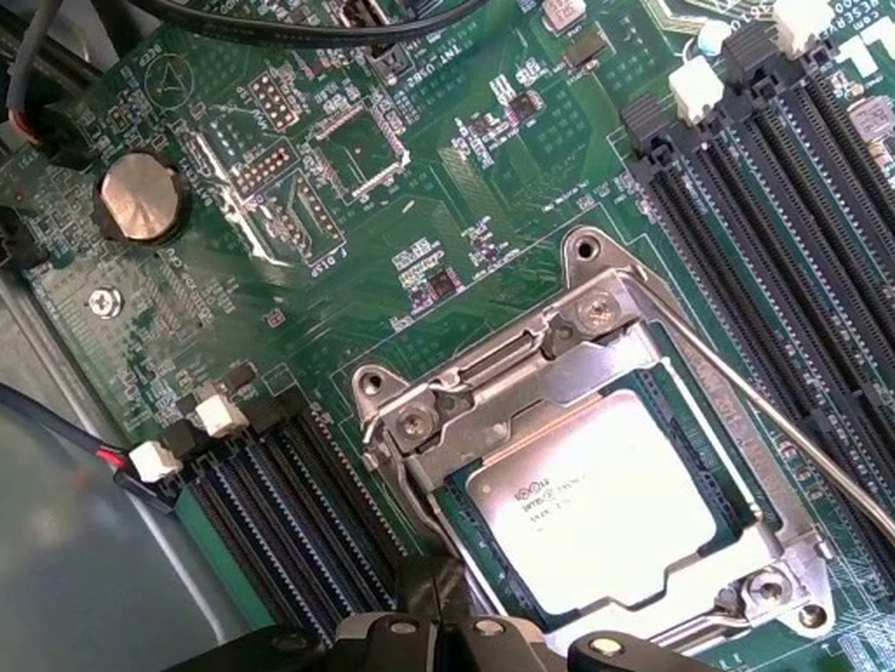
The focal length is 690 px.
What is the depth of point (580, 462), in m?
0.146
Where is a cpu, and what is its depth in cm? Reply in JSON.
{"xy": [610, 491], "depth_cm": 14.6}
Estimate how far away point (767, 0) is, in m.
0.133
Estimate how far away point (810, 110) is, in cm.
13.2
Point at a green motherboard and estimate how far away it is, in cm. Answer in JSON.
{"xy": [397, 194], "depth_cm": 15.3}
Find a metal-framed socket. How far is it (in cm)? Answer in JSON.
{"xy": [584, 321], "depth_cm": 14.3}
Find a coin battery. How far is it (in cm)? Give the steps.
Pixel: (141, 197)
Edges: (118, 161), (168, 230)
Apparent span = sqrt((168 - 118)^2 + (230 - 161)^2) = 85 px
True span: about 2.0 cm
Depth = focal length * true span / apparent span = 690 * 2.0 / 85 = 16.2 cm
